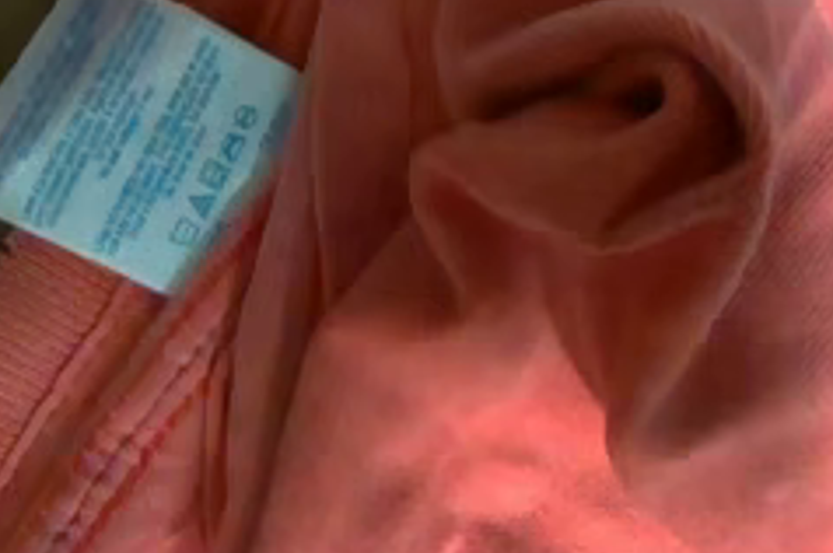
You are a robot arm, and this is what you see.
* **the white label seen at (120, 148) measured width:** 3 centimeters
